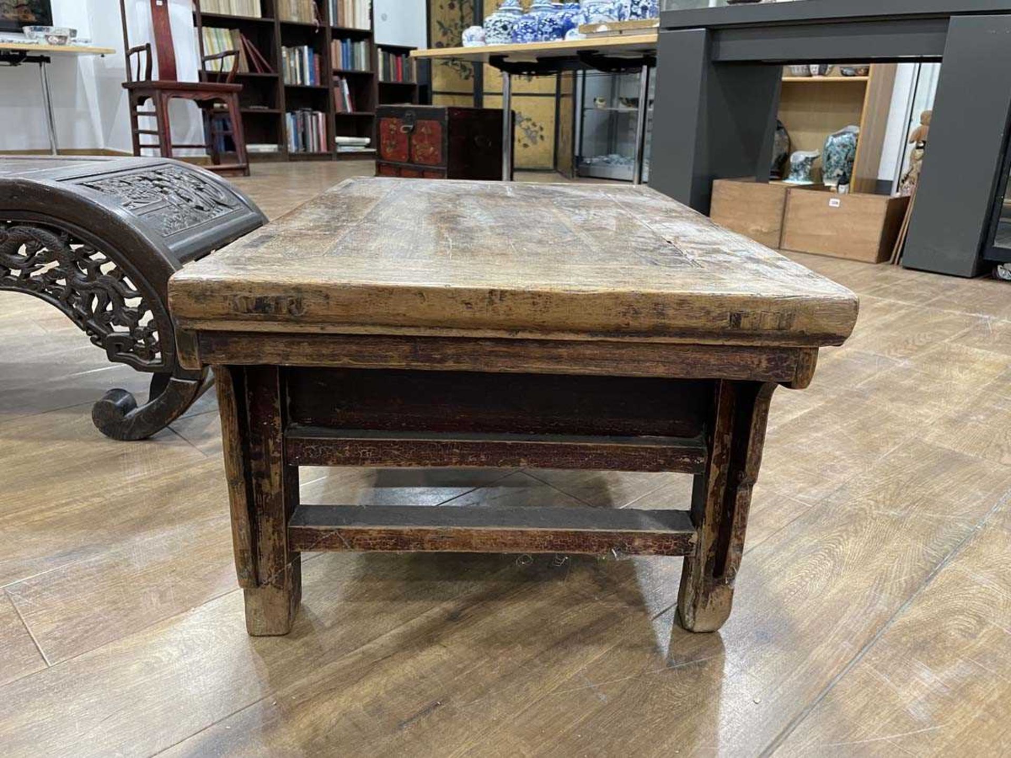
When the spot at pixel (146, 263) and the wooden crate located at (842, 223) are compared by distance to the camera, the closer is the spot at pixel (146, 263).
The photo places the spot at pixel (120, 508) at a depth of 2.36 m.
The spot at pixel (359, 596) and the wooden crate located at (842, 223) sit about 2.81 m from each other.
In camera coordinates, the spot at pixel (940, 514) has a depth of 2.39 m.
